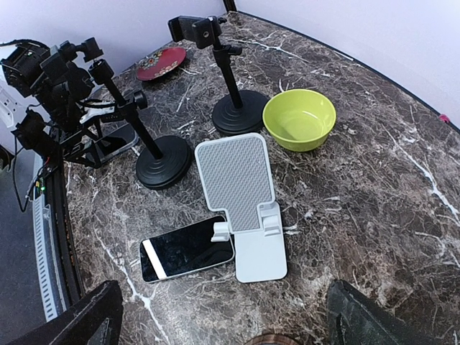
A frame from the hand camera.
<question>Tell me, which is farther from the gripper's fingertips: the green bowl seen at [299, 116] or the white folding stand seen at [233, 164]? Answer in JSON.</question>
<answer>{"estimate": "green bowl"}</answer>
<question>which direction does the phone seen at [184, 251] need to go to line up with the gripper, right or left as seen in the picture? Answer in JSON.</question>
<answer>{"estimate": "right"}</answer>
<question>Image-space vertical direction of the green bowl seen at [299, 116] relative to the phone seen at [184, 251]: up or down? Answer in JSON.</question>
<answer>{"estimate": "up"}</answer>
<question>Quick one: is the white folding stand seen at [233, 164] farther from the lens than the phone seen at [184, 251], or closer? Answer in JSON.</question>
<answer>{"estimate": "closer"}</answer>
